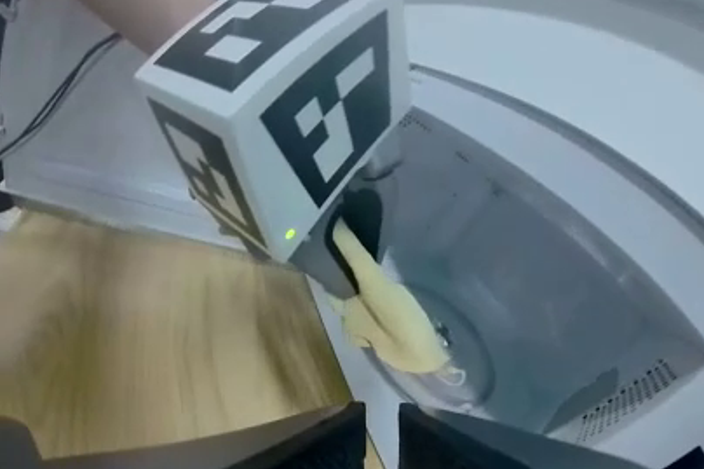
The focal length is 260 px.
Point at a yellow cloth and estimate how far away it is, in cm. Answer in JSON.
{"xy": [382, 318], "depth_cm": 19.7}
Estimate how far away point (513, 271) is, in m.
0.385
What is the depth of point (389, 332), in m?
0.199
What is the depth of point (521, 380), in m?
0.318
